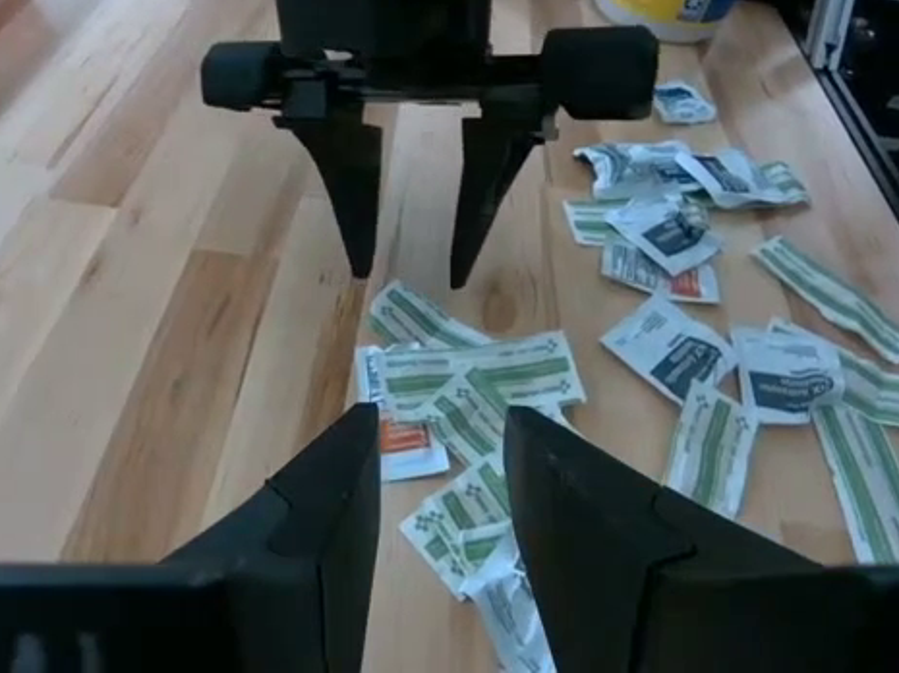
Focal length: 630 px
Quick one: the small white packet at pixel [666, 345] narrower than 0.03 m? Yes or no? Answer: No.
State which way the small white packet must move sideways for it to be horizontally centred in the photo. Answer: left
